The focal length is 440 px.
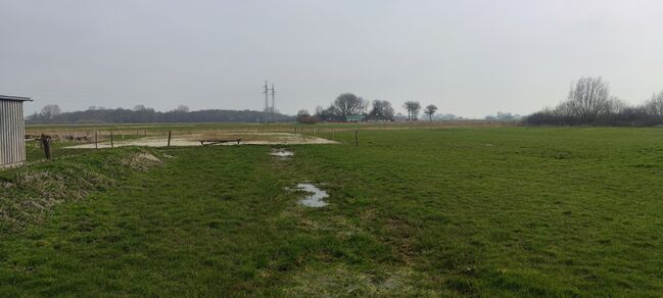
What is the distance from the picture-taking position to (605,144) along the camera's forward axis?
1207 inches

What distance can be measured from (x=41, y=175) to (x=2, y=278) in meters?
6.20

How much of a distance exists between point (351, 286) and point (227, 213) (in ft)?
15.1

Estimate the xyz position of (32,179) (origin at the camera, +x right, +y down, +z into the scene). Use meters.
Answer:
(-6.89, 0.69, 10.19)

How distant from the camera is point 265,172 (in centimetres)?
1647

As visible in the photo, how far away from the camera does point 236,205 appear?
10.2m

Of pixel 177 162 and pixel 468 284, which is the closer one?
pixel 468 284

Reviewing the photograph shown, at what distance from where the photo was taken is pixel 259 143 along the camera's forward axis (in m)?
32.8

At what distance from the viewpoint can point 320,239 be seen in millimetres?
7363

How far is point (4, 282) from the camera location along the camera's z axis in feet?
17.3

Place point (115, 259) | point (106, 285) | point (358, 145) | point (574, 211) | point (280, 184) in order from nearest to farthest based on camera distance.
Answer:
point (106, 285)
point (115, 259)
point (574, 211)
point (280, 184)
point (358, 145)

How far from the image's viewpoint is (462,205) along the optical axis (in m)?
10.2

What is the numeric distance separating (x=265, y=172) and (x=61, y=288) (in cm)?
1134

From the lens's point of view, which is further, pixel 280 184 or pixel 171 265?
pixel 280 184

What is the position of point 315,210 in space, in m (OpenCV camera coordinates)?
(-0.36, 1.37, 9.85)

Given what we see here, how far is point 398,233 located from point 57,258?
5.30 meters

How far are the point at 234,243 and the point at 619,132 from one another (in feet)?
191

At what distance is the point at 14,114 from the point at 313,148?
51.9ft

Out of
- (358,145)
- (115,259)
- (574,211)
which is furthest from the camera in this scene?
(358,145)

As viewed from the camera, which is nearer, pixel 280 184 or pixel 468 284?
pixel 468 284

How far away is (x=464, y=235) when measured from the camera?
7.64 meters

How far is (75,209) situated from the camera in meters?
9.20

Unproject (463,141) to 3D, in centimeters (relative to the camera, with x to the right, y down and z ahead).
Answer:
(1095, -64, 3681)
